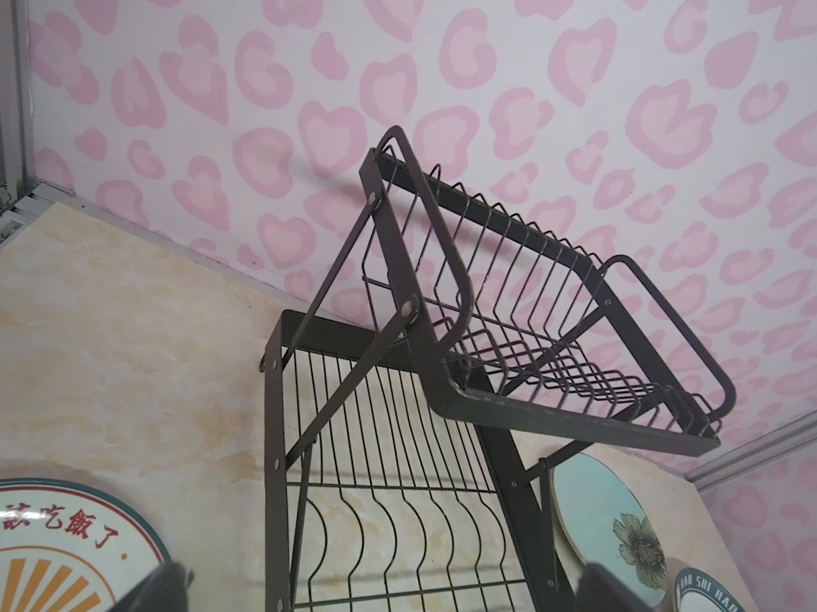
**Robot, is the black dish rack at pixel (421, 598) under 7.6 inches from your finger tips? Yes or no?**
No.

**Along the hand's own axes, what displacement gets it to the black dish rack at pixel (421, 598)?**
Right: 1.6 inches, down: 10.5 inches, forward: 6.9 inches.

